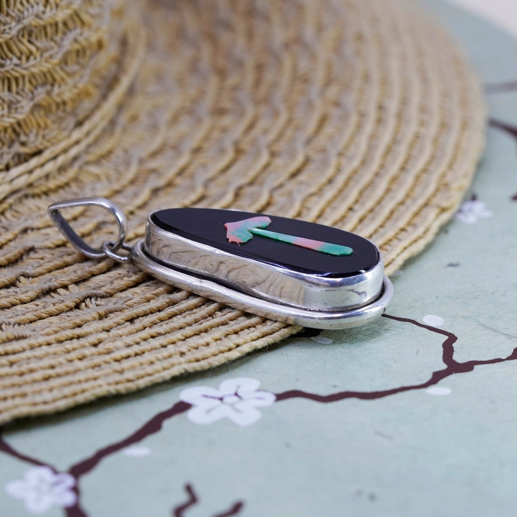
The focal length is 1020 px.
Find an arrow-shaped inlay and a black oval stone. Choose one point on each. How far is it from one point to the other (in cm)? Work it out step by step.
Arrow-shaped inlay: at (263, 222), depth ≈ 14.7 cm
Black oval stone: at (270, 247), depth ≈ 14.2 cm
Difference in the image plane ≈ 0.4 cm
Depth difference = 14.7 - 14.2 = 0.5 cm
Total distance = √(difference in the image plane² + depth difference²) = √(0.4² + 0.5²) = 0.6 cm
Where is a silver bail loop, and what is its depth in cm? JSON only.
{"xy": [80, 241], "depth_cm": 15.5}
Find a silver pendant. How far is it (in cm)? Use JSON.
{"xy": [253, 262], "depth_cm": 14.0}
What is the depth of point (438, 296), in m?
0.15
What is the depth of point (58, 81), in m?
0.16
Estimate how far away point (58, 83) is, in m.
0.16
